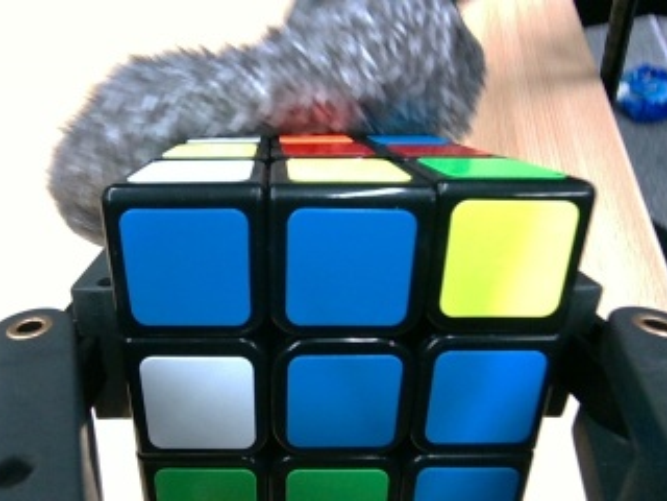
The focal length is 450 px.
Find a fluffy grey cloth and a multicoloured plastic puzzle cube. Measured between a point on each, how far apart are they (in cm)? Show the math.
Fluffy grey cloth: pixel (367, 67), depth ≈ 10.7 cm
Multicoloured plastic puzzle cube: pixel (344, 268), depth ≈ 6.4 cm
Gap in the image plane ≈ 4.7 cm
Depth gap = 10.7 − 6.4 = 4.3 cm
Straight-line distance = √(gap in the image plane² + depth gap²) = √(4.7² + 4.3²) = 6.4 cm
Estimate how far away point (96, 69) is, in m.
0.345
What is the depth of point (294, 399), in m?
0.072
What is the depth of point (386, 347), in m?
0.069
